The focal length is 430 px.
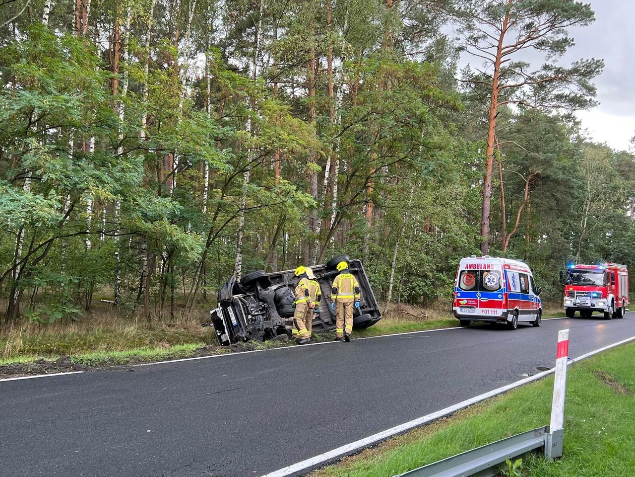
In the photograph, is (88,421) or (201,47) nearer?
(88,421)

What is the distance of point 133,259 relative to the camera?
12.8 meters

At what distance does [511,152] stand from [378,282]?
19062 millimetres

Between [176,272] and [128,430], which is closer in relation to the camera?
[128,430]

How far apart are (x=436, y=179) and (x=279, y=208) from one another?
580 centimetres

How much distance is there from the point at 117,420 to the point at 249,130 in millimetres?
10610

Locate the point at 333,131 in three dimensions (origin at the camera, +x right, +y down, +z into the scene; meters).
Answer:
(0.57, -3.77, 15.20)

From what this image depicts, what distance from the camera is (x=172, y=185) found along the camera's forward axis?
1276 centimetres

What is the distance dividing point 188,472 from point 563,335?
3416 millimetres

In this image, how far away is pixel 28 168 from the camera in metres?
7.77

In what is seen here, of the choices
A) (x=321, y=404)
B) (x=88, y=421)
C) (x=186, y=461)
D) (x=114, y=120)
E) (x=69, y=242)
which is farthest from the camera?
(x=69, y=242)

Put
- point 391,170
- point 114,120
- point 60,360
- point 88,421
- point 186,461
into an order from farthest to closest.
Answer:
point 391,170, point 114,120, point 60,360, point 88,421, point 186,461

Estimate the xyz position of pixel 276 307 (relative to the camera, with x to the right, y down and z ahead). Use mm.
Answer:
(-975, 1637, 10266)

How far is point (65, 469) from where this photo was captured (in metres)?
3.29

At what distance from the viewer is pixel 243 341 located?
958cm

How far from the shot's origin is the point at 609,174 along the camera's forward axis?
113ft

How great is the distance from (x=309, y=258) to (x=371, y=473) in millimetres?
14988

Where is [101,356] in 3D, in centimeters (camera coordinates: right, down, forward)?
(-368, 200, 736)

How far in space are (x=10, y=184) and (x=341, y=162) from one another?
510 inches

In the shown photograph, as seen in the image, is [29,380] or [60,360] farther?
[60,360]

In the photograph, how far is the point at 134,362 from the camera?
7191 mm

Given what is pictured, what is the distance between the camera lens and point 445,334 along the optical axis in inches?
510

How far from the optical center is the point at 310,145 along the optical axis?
1280 cm
